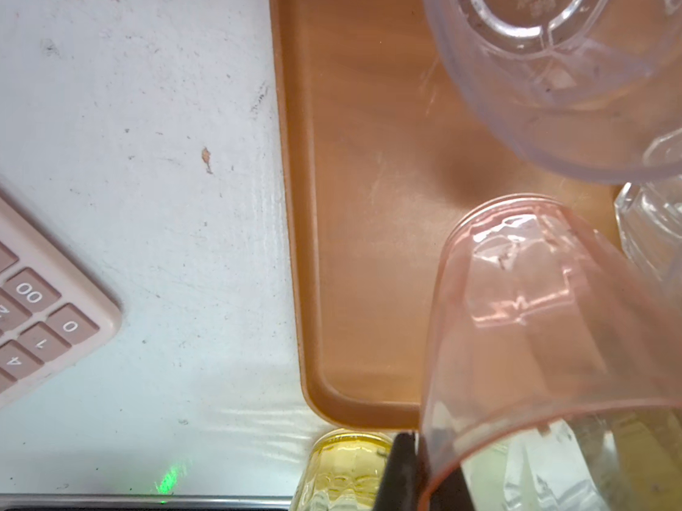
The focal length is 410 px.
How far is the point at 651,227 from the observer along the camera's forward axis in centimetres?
15.5

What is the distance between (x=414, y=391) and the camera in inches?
9.51

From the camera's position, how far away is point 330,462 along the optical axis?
0.834 ft

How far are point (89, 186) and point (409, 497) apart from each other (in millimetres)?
186

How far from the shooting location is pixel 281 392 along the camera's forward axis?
258 millimetres

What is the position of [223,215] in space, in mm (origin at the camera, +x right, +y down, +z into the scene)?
(-51, -18, 200)

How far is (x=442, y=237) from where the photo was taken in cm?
18.6

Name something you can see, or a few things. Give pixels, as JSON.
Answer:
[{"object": "pink glass", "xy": [590, 374]}, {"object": "clear glass", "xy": [621, 13]}]

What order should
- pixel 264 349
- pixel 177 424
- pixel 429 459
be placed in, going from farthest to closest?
pixel 177 424 > pixel 264 349 > pixel 429 459

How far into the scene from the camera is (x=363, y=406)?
25.0cm

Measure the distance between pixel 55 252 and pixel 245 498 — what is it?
203 millimetres

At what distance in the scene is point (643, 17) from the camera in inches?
5.06

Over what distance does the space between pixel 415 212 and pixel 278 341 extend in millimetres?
106

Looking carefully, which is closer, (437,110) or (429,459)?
(429,459)

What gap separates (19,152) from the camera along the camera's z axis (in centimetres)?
19.6

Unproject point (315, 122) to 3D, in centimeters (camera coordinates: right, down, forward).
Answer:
(-0.9, -5.0, 16.7)

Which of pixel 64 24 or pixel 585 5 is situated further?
pixel 64 24

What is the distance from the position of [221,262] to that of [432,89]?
0.13 metres
